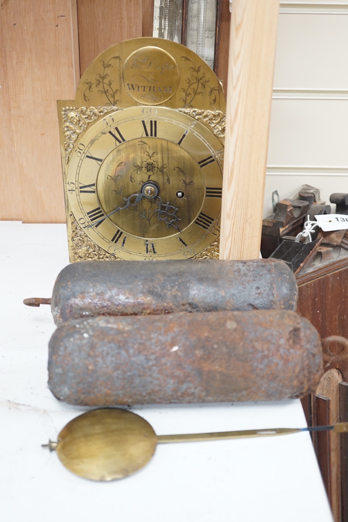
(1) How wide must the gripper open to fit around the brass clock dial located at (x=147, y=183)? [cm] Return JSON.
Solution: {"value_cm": 27.3}
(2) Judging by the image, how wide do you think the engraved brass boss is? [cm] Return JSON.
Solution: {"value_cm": 9.5}
